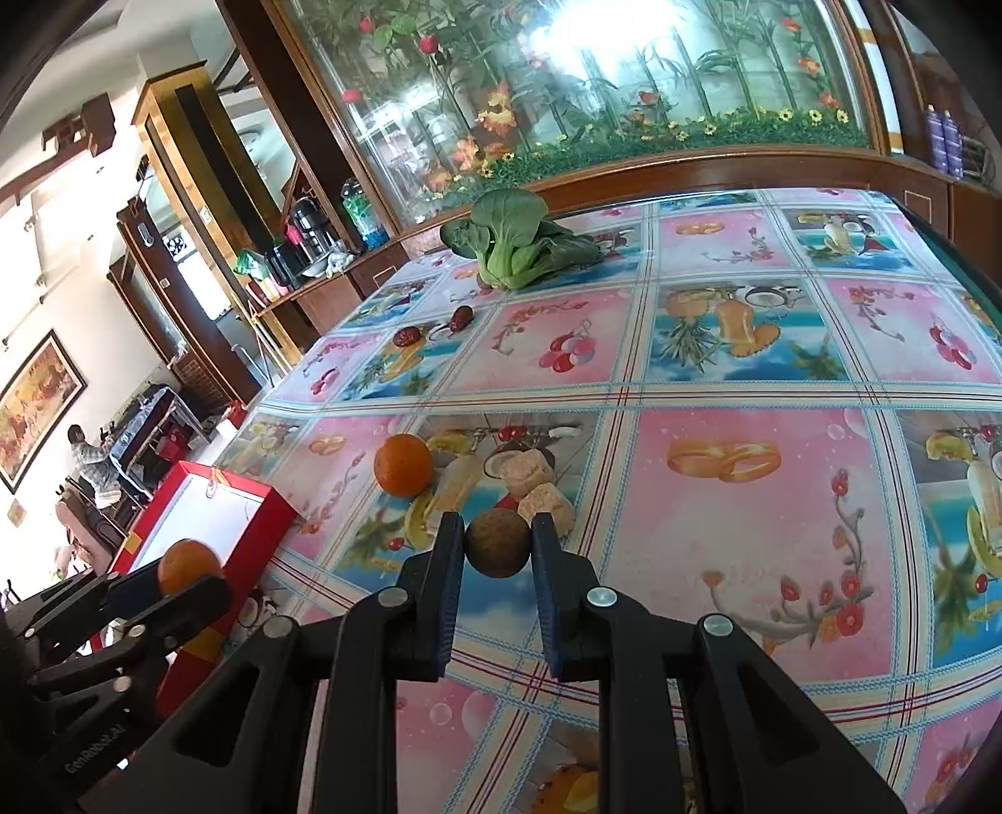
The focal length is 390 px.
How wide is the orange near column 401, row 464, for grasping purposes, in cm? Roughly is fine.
3
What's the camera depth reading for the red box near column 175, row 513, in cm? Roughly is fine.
32
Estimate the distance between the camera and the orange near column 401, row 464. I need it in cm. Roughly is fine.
20
